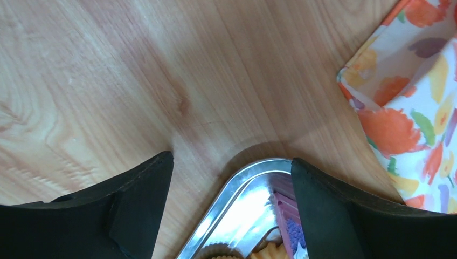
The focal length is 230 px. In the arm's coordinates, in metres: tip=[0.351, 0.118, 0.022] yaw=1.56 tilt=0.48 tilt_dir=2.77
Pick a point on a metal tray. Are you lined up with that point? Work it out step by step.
Metal tray: pixel (239, 225)
Spot straight below the gripper: (229, 154)
Offset right in the picture ≈ 0.009 m
Offset up in the picture ≈ -0.066 m
Picture right, in the arm's axes = (cos(yaw), sin(yaw)) = (cos(1.56), sin(1.56)) = (0.011, 1.000)
Picture up, in the arm's axes = (-sin(yaw), cos(yaw)) = (-1.000, 0.011)
Move = offset right × picture right + offset up × picture up = 0.009 × (0.011, 1.000) + (-0.066) × (-1.000, 0.011) = (0.066, 0.008) m
Target = tip + move = (0.351, 0.118) + (0.066, 0.008) = (0.417, 0.126) m
Length of the move = √(0.066² + 0.008²) = 0.066 m
Lined up (within 0.02 m)? 0.066 ≥ 0.02, so no
